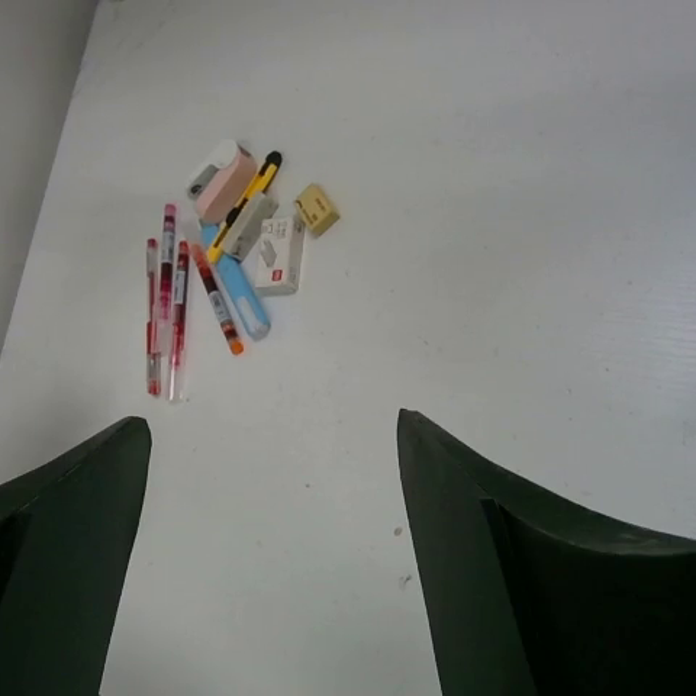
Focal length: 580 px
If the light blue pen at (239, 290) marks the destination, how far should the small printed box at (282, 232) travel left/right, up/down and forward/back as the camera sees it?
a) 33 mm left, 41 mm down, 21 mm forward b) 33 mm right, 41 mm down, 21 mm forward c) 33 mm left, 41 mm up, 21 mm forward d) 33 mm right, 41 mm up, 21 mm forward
a) 33 mm left, 41 mm down, 21 mm forward
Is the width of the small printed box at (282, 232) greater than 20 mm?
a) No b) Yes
b) Yes
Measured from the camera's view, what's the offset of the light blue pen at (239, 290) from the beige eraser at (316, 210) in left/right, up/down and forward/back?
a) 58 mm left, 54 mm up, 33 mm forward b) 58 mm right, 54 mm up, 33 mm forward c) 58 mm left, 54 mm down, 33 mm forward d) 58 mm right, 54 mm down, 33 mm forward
c) 58 mm left, 54 mm down, 33 mm forward
